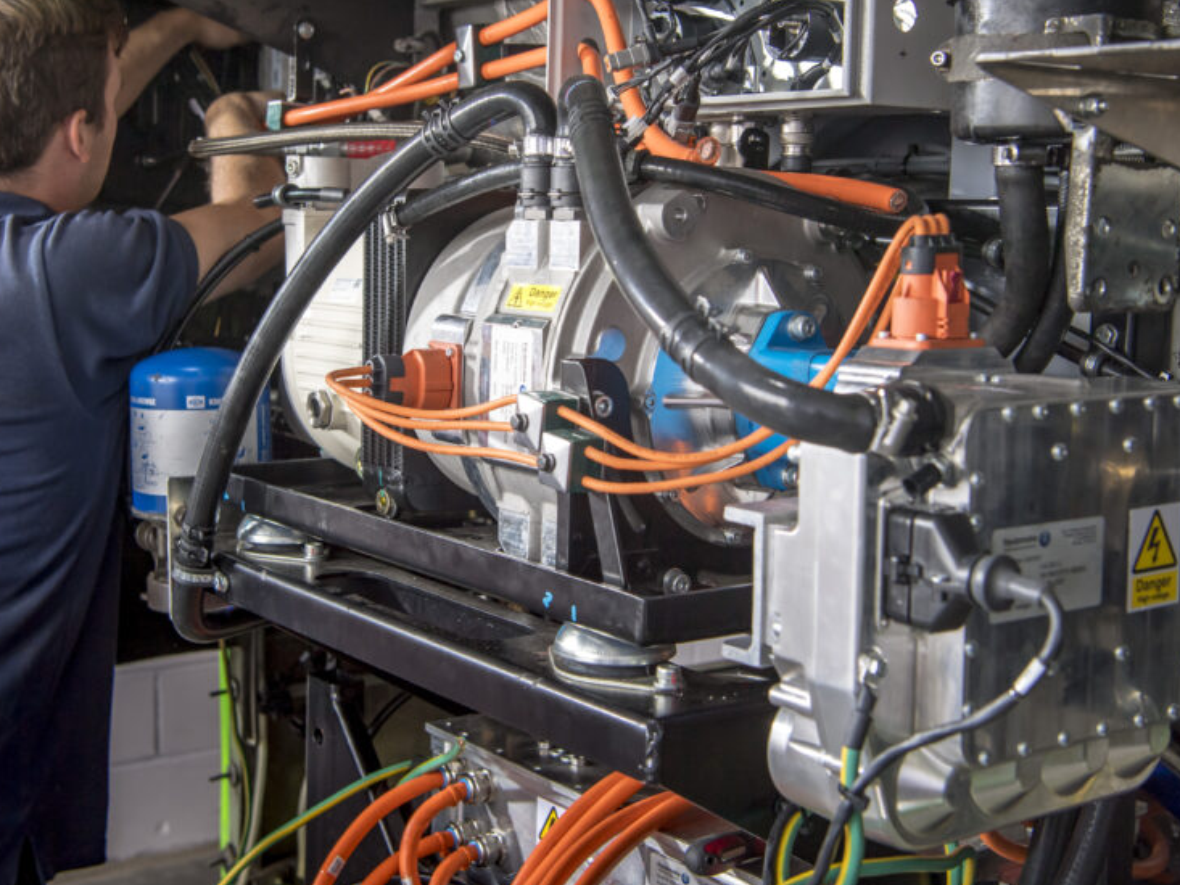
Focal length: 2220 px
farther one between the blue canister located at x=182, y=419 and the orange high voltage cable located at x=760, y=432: blue canister
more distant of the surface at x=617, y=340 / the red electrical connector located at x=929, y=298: surface at x=617, y=340
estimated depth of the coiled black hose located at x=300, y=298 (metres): 2.17
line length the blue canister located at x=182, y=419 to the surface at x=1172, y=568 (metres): 1.22
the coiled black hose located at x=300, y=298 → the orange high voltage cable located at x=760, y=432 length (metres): 0.56
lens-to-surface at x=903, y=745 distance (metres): 1.61
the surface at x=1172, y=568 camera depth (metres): 1.73
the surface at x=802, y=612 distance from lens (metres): 1.68
